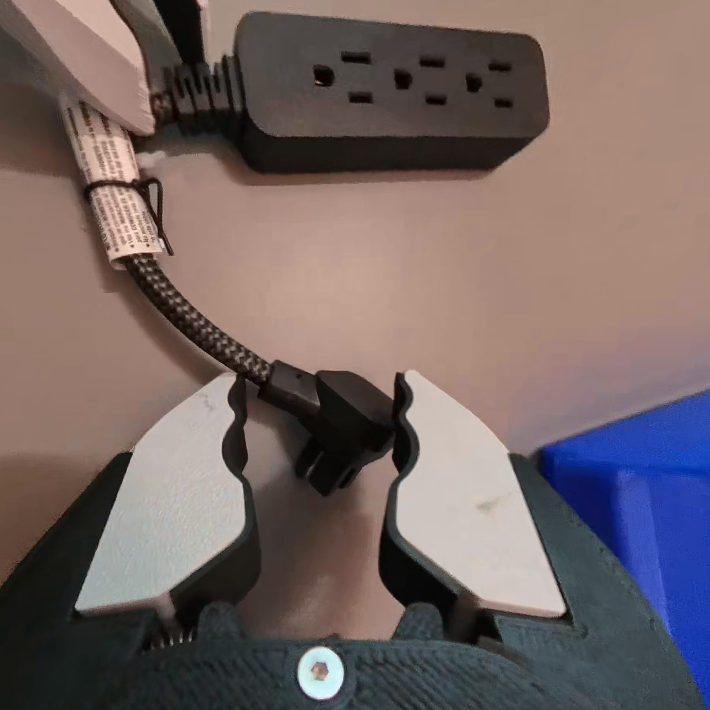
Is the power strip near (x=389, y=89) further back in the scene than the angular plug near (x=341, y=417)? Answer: yep
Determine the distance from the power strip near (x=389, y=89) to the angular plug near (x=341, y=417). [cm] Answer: My estimate is 11.4 cm.
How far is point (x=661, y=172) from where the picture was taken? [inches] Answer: 9.0 in or so.
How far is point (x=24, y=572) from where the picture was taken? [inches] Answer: Close to 2.2 in.
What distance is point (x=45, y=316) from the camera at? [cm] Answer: Close to 12.3 cm.
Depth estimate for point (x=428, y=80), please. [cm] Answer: 15.4 cm from the camera.
